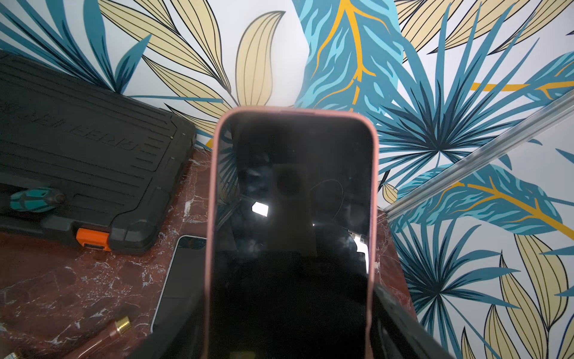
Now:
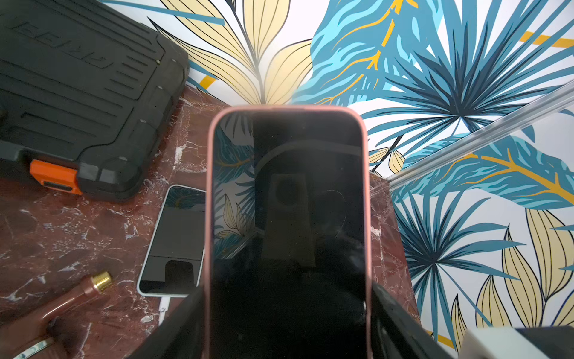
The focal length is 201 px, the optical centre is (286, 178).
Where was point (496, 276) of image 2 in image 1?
[498, 306]
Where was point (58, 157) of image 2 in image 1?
[96, 225]
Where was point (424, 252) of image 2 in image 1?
[428, 283]
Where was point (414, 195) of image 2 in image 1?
[412, 224]
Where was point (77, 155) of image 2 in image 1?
[110, 221]
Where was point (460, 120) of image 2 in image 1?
[440, 154]
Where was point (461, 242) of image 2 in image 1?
[460, 270]
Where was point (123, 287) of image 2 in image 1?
[139, 329]
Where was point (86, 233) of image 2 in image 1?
[112, 283]
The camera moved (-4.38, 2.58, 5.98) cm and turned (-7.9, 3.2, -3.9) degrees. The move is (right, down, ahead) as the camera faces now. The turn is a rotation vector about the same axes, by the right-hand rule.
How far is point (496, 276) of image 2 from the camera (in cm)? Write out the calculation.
Match in image 1: (498, 306)
Lens distortion: small, but non-square pixels can throw off triangulation
Estimated depth ≈ 47.0 cm
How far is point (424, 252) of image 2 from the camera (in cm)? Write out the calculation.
Match in image 1: (428, 283)
Lens distortion: small, but non-square pixels can throw off triangulation
Estimated depth ≈ 61.6 cm
